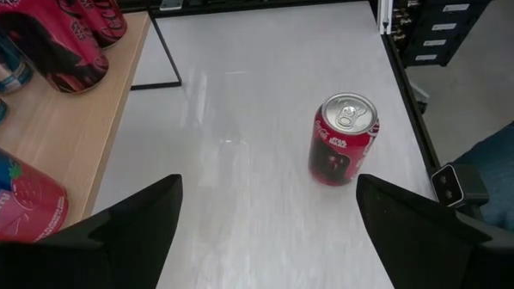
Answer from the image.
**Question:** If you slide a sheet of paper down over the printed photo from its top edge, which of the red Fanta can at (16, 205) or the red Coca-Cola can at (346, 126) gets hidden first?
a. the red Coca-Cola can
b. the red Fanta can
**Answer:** a.

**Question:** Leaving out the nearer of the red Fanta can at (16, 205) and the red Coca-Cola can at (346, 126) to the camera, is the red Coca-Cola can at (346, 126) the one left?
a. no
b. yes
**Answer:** b.

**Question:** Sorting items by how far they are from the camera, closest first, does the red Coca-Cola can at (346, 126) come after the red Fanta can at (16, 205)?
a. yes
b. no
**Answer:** a.

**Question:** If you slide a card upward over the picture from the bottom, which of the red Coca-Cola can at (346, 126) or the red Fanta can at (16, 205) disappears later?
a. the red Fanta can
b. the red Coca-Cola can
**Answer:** b.

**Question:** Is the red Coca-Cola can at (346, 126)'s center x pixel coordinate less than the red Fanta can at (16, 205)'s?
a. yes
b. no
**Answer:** b.

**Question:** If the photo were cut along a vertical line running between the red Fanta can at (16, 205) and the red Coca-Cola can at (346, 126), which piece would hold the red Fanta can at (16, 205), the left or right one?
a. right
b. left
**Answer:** b.

